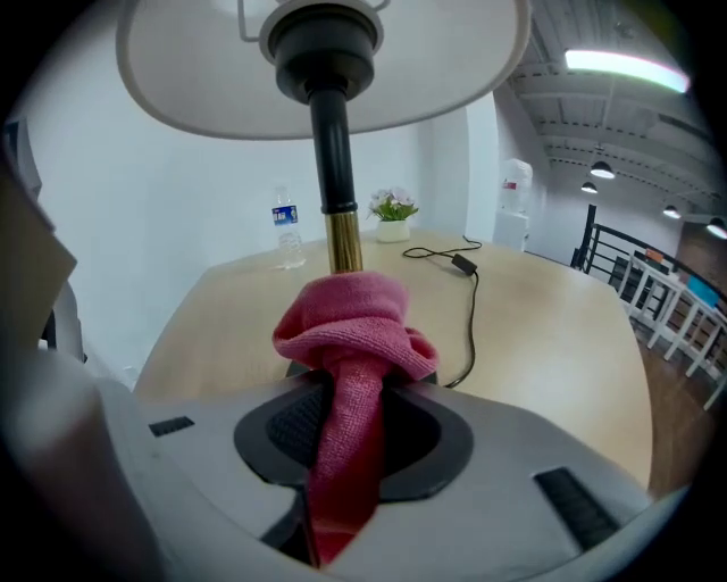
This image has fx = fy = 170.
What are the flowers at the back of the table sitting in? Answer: A small white pot
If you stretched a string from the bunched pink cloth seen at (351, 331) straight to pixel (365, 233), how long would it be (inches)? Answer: 30.7
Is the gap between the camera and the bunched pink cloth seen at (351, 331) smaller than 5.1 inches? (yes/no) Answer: yes
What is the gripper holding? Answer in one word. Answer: Cloth
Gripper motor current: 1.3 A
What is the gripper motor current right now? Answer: 1.3 A
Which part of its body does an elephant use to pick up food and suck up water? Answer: Its trunk
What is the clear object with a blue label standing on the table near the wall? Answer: A plastic water bottle
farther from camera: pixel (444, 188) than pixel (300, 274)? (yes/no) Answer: yes
